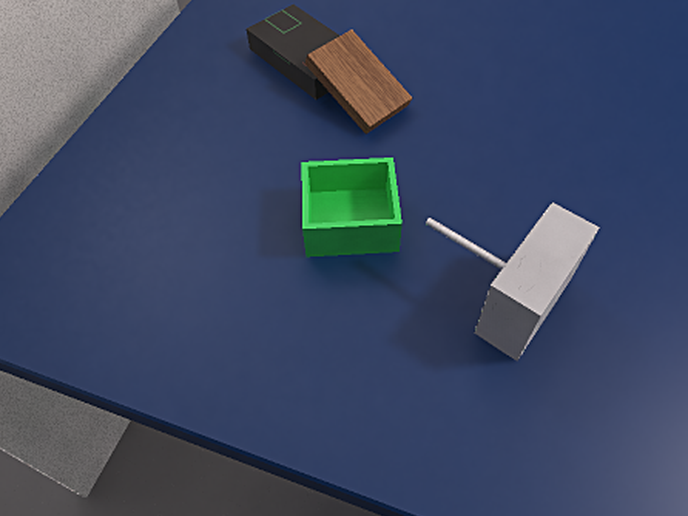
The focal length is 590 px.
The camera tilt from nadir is 33°.
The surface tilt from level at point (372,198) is 0°.
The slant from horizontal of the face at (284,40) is 0°.
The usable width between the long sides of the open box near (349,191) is 5.6 centimeters.
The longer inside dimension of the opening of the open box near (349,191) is 6.3 centimeters.
